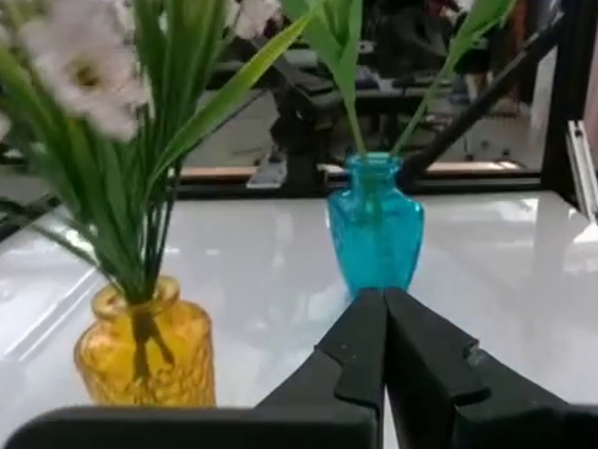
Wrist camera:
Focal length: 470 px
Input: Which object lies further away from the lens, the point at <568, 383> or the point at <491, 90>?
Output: The point at <491, 90>
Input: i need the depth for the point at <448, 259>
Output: ~0.478 m
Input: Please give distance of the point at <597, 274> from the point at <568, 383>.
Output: ~0.166 m
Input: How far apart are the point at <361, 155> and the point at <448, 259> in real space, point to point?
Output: ~0.167 m
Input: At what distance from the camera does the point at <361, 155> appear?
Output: ~0.387 m
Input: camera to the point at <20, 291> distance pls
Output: ~0.501 m
